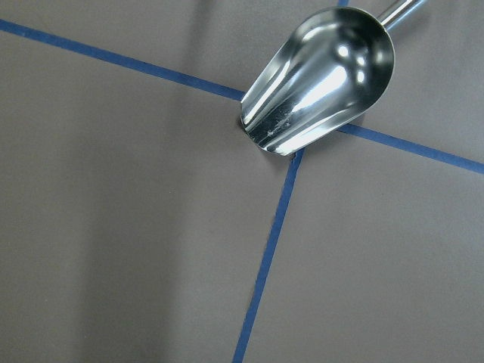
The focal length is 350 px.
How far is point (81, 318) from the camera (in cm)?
34.8
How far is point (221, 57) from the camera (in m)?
0.343
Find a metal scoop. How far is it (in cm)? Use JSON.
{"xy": [331, 71], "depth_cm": 32.2}
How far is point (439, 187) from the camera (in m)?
0.360
